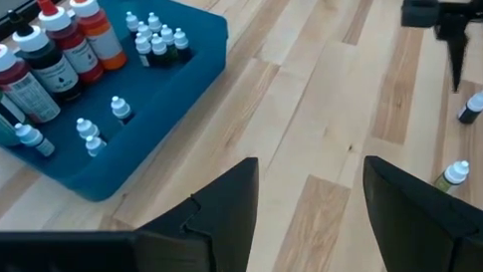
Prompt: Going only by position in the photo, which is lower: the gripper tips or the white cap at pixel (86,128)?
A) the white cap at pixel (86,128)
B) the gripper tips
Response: B

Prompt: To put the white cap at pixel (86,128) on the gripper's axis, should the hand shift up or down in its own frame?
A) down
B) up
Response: A

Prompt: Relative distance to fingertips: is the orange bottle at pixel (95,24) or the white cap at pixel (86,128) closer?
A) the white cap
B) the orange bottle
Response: A

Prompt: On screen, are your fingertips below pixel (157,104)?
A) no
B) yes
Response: B

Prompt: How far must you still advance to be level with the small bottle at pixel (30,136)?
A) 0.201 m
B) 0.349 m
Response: A

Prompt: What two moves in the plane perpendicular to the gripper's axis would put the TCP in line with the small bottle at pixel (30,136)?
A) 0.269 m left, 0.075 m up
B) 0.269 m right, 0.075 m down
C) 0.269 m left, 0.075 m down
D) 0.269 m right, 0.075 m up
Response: C

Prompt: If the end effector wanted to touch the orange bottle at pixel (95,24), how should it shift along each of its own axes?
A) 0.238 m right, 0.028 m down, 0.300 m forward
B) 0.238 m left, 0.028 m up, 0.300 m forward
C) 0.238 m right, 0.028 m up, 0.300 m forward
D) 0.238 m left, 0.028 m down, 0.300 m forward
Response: B

